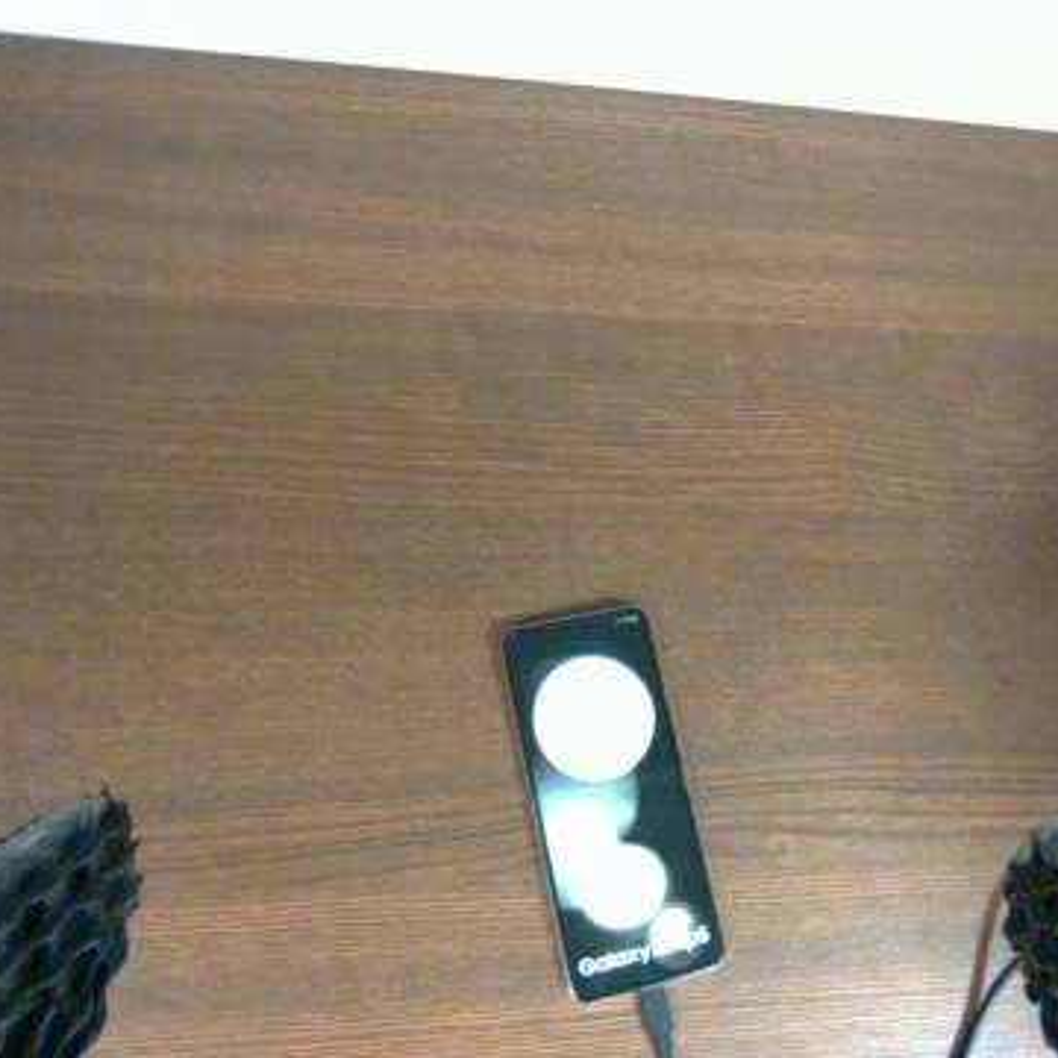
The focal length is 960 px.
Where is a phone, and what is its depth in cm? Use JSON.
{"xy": [630, 883], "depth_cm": 42.5}
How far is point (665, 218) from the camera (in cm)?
53.3
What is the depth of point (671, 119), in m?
0.55
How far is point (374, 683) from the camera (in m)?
0.43
